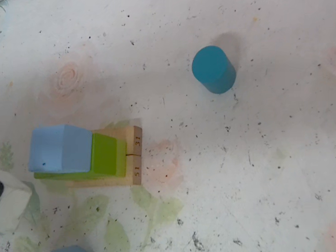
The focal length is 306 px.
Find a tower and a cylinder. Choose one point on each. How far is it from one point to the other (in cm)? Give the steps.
Tower: at (87, 155), depth ≈ 22.8 cm
Cylinder: at (212, 69), depth ≈ 24.3 cm
Difference in the image plane ≈ 11.3 cm
Depth difference = 24.3 - 22.8 = 1.5 cm
Straight-line distance = sqrt(difference in the image plane^2 + depth difference^2) = sqrt(11.3^2 + 1.5^2) = 11.4 cm
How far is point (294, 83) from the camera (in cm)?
24.8
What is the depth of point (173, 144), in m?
0.277
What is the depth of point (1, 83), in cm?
38.1
